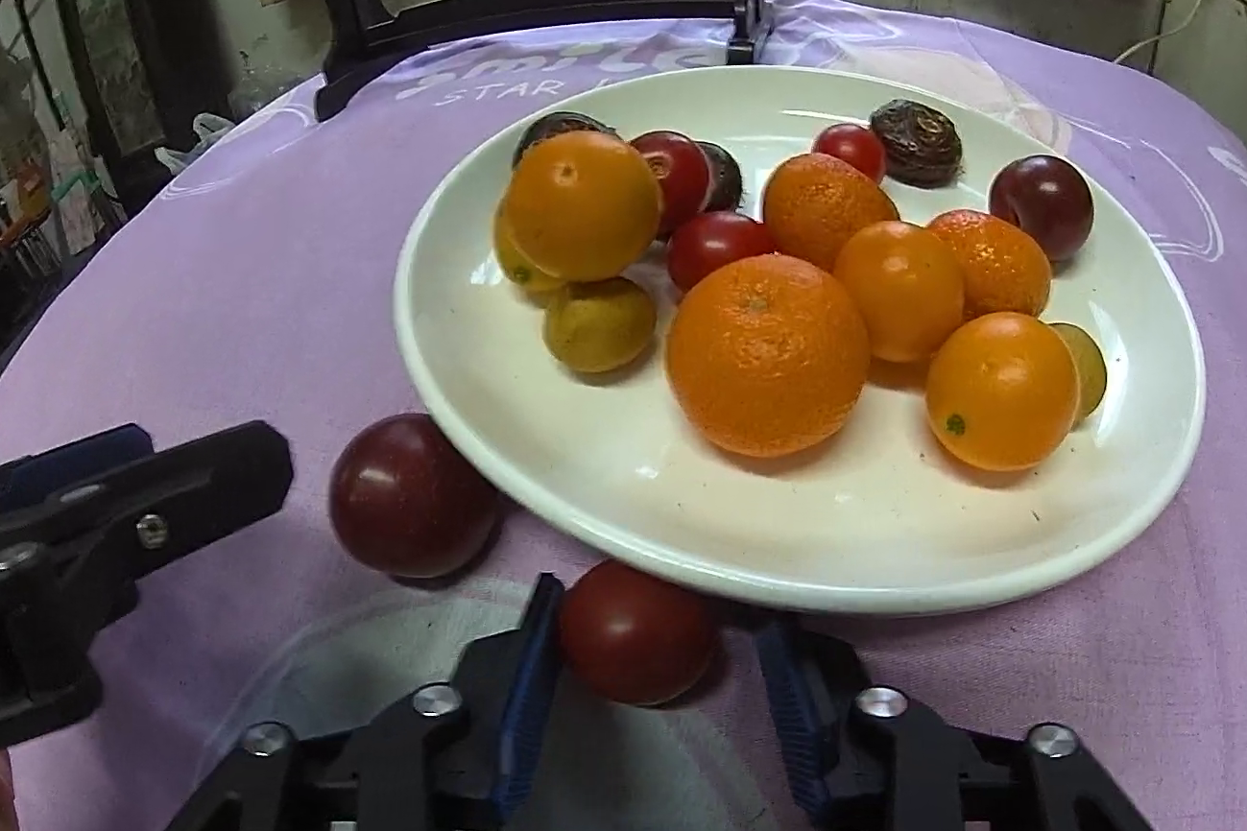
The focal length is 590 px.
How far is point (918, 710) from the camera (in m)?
0.074
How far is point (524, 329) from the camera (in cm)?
17.2
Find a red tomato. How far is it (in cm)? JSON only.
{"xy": [714, 239], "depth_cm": 15.7}
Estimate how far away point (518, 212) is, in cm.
13.1
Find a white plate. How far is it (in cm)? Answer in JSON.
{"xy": [875, 525], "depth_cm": 12.8}
